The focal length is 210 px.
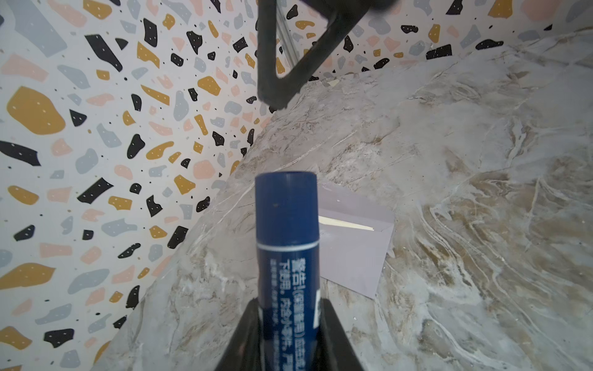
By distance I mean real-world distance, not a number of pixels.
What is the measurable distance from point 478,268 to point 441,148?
198 millimetres

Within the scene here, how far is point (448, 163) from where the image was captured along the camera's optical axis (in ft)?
1.118

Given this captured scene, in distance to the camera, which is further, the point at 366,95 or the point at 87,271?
the point at 366,95

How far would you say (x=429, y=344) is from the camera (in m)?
0.231

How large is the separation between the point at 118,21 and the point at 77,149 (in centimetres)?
23.8

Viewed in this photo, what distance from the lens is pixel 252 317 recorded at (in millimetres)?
70

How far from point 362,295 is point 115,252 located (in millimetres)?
497

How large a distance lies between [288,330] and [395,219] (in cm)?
31.1

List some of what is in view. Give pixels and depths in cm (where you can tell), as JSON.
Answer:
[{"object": "blue glue stick", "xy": [286, 225]}, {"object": "letter", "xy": [344, 223], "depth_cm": 35.9}]

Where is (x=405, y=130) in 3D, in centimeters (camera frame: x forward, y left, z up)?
(41.9, -23.0, 12.3)

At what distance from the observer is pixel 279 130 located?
2.054 ft

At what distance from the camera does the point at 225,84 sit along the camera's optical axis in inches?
22.80

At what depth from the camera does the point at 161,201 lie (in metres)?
0.496

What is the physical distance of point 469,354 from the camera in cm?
21.4

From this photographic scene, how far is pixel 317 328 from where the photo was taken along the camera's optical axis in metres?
0.068

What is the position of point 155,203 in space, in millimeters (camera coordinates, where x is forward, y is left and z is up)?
(488, 322, -18)

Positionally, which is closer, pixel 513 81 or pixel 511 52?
pixel 513 81

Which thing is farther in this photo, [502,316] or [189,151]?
[189,151]
